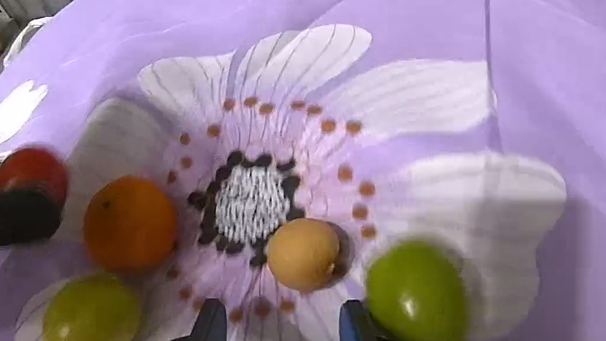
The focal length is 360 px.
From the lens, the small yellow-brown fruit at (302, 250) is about 12.4cm away.
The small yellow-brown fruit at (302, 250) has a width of 2.5cm.
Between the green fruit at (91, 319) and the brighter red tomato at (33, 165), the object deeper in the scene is the green fruit.
